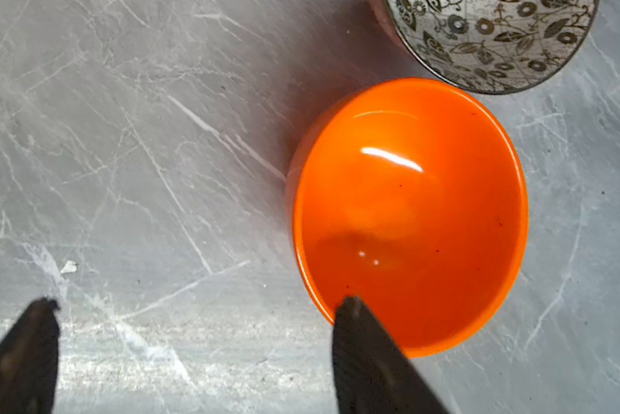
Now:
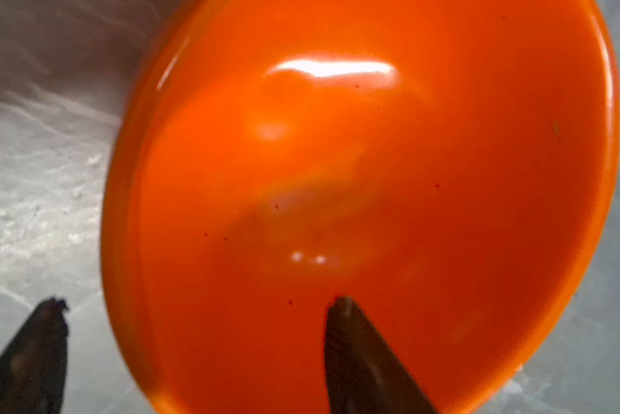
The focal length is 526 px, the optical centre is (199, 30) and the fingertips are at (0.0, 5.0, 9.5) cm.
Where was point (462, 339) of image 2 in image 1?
[441, 318]
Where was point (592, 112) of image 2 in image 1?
[516, 215]
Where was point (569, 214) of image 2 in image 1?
[498, 266]
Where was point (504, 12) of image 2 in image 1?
[475, 151]
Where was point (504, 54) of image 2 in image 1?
[474, 173]
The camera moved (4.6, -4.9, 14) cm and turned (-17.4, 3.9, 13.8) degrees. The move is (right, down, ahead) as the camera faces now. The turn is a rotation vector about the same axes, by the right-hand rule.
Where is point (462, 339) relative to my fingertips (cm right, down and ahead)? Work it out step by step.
Same point in image 1: (441, 318)
Lens distortion: small
Corrected for the turn = (441, 318) rotated by (17.4, -3.9, -13.8) degrees = (416, 79)
Disparity in y = 79 - 339 = -260 px
Pixels from centre = 79 - 30 = 49 px
Depth = (focal length · move down - pixels from centre · move ahead) / disparity = (526 · (-4.9) - 49 · 14) / (-260) = (-2577.4 - 686) / (-260) = -3263.4 / (-260) = 12.6 cm
Right of the camera ≈ 6.3 cm
Down from the camera ≈ 6.9 cm
From the fingertips = (right, down, depth) - fingertips = (6.3, 6.9, 12.6) - (0.0, 5.0, 9.5) = (6.3, 1.9, 3.1) cm
Between the fingers? no
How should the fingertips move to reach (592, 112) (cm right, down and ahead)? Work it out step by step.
Same point in image 1: (516, 215)
Lens distortion: small, but non-square pixels can throw off triangulation
Depth by eye ≈ 11.1 cm
Right of the camera = (x - centre x) · depth / focal length = (592 - 199) · 11.1 / 526 = 8.3 cm
Down from the camera = (y - centre y) · depth / focal length = (112 - 30) · 11.1 / 526 = 1.7 cm
From the fingertips = (right, down, depth) - fingertips = (8.3, 1.7, 11.1) - (0.0, 5.0, 9.5) = (8.3, -3.3, 1.6) cm
Between the fingers? no
